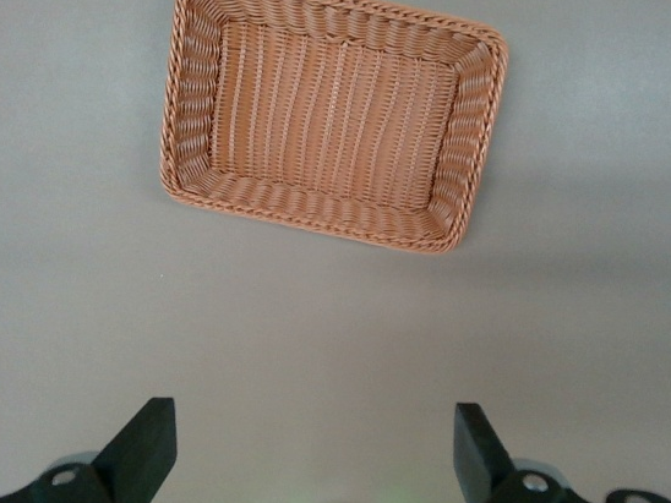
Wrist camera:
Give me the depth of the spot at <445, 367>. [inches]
25.1 in
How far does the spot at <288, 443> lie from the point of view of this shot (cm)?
67.4 cm
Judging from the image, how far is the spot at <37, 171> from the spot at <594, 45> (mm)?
680 mm
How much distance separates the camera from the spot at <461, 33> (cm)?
47.7 cm
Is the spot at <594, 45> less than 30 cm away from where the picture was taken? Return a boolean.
false
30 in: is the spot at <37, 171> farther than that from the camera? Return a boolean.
false
